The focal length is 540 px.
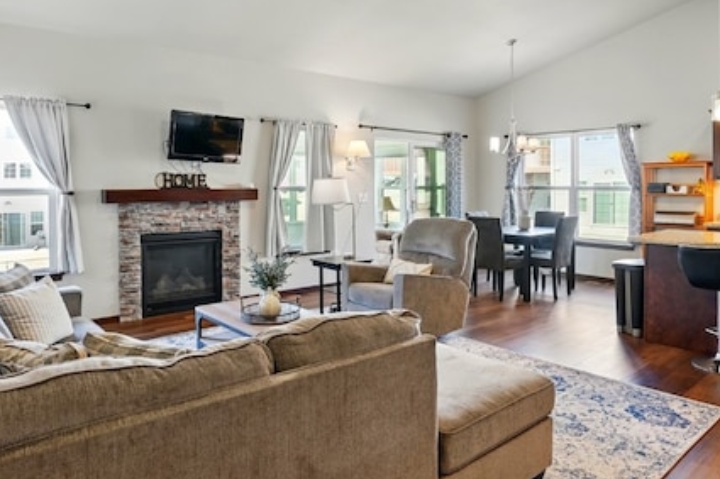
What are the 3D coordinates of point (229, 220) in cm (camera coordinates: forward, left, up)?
(599, 144, 22)

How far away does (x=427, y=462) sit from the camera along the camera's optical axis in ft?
6.41

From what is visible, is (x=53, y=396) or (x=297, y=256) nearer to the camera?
(x=53, y=396)

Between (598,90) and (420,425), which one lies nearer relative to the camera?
(420,425)

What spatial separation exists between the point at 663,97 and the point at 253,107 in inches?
201

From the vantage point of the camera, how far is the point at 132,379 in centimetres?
136

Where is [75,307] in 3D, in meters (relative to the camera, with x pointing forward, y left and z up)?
(3.77, 1.94, -0.45)

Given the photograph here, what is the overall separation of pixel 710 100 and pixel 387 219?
14.2 feet

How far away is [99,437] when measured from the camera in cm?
126

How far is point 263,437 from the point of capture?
1525mm

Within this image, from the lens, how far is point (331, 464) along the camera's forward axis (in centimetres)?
168

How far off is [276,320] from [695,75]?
19.6 feet

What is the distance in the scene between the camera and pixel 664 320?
452cm

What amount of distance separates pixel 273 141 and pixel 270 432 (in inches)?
200

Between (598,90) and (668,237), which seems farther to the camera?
(598,90)

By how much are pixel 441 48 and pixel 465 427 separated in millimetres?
5423

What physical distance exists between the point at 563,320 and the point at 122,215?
173 inches

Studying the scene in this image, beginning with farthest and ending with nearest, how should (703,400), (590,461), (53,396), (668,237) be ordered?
(668,237) > (703,400) > (590,461) > (53,396)

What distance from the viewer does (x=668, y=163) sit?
6529 millimetres

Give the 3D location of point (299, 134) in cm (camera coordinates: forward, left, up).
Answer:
(651, 74, 129)

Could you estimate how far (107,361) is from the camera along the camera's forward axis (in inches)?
55.8

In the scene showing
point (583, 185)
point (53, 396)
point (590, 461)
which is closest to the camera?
point (53, 396)

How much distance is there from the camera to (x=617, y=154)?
24.1 feet
